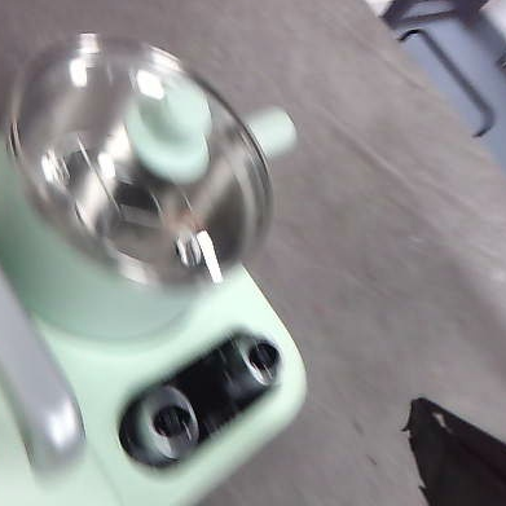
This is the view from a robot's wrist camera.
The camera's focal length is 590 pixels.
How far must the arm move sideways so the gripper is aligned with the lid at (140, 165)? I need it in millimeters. left 33 millimeters
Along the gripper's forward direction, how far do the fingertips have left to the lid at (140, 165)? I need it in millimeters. 208 millimeters
